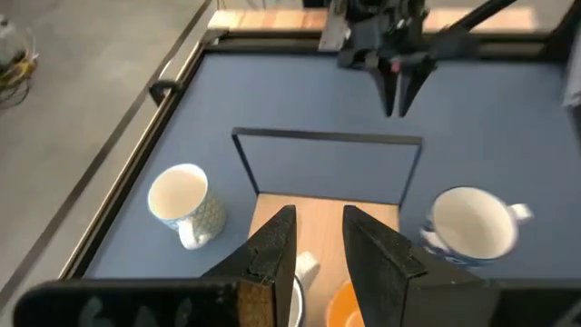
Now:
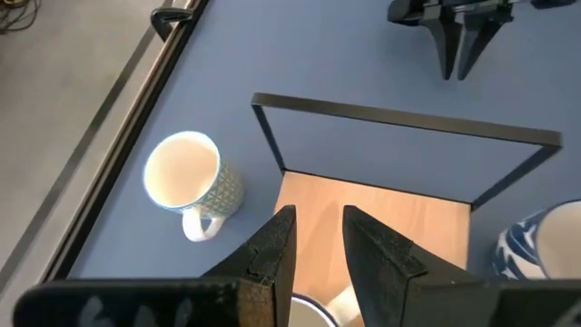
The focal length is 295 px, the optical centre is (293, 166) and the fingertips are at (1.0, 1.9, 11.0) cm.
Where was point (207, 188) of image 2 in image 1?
[198, 204]
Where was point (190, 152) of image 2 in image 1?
[184, 179]
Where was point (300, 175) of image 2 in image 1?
[271, 196]
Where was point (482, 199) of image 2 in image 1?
[400, 197]
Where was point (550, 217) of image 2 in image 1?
[436, 203]
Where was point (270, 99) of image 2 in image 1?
[245, 131]
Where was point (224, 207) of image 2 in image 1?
[211, 224]
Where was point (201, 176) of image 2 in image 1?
[192, 197]
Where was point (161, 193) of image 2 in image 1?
[162, 208]
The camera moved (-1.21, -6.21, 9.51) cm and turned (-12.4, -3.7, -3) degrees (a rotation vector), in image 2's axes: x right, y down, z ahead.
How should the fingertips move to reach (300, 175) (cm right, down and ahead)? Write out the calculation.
Match in image 1: (271, 196)
Lens distortion: small
With the camera's turn undone = (271, 196) rotated by (12.4, 3.7, 3) degrees = (290, 131)
Parallax in y = 131 − 175 = -44 px
Pixels from centre = 131 − 166 = -35 px
Depth = (focal length × move down − pixels from centre × move ahead) ÷ parallax = (295 × (-6.21) − (-35) × 9.51) ÷ (-44) = (-1831.95 − (-332.85)) ÷ (-44) = -1499.1 ÷ (-44) = 34.1 cm
Right of the camera = (x − centre x) × depth ÷ focal length = (300 − 293) × 34.1 ÷ 295 = 0.8 cm
Down from the camera = (y − centre y) × depth ÷ focal length = (175 − 166) × 34.1 ÷ 295 = 1.0 cm
Offset = (right, down, depth) − fingertips = (0.8, 1.0, 34.1) − (1.0, 1.9, 11.0) = (-0.2, -0.9, 23.1) cm
Would closing now pinch that exact spot? no
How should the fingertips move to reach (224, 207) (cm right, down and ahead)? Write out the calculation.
Match in image 1: (211, 224)
Lens distortion: small
With the camera's turn undone = (211, 224) rotated by (12.4, 3.7, 3) degrees = (231, 155)
Parallax in y = 155 − 207 = -52 px
Pixels from centre = 155 − 166 = -11 px
Depth = (focal length × move down − pixels from centre × move ahead) ÷ parallax = (295 × (-6.21) − (-11) × 9.51) ÷ (-52) = (-1831.95 − (-104.61)) ÷ (-52) = -1727.34 ÷ (-52) = 33.2 cm
Right of the camera = (x − centre x) × depth ÷ focal length = (224 − 293) × 33.2 ÷ 295 = -7.8 cm
Down from the camera = (y − centre y) × depth ÷ focal length = (207 − 166) × 33.2 ÷ 295 = 4.6 cm
Offset = (right, down, depth) − fingertips = (-7.8, 4.6, 33.2) − (1.0, 1.9, 11.0) = (-8.8, 2.7, 22.2) cm
Would closing now pinch that exact spot? no
